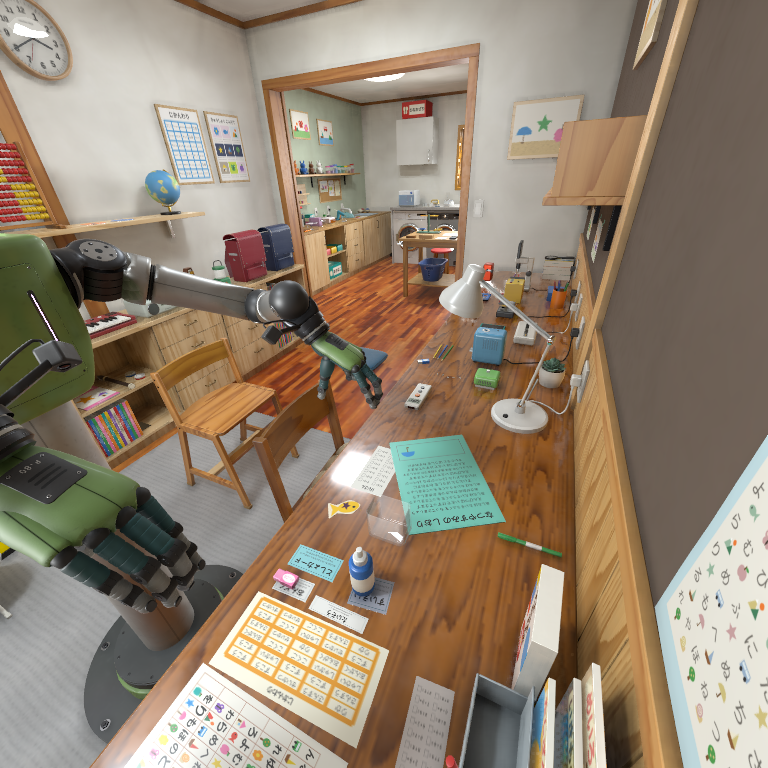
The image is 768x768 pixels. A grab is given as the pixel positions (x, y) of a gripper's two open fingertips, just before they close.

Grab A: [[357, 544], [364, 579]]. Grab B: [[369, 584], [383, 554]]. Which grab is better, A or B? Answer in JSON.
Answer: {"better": "A", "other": "misses"}

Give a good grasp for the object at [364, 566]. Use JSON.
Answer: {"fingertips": [[346, 565], [375, 559]]}

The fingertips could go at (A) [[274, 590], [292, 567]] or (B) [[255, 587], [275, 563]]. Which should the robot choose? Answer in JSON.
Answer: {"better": "A", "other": "misses"}

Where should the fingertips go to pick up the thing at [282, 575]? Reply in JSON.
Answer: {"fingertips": [[279, 590], [293, 570]]}

